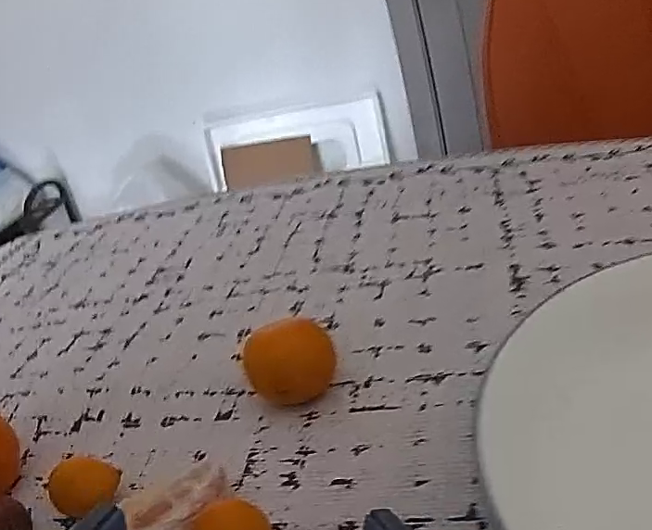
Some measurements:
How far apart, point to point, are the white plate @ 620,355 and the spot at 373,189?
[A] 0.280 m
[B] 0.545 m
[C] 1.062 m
A
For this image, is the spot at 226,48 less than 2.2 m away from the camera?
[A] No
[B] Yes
B
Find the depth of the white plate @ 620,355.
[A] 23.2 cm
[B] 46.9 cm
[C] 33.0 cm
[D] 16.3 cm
A
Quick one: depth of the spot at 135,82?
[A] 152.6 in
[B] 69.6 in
B
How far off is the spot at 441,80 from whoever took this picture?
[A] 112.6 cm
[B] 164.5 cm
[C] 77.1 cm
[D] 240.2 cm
B
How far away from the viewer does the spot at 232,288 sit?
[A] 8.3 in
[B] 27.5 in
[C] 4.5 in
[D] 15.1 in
D
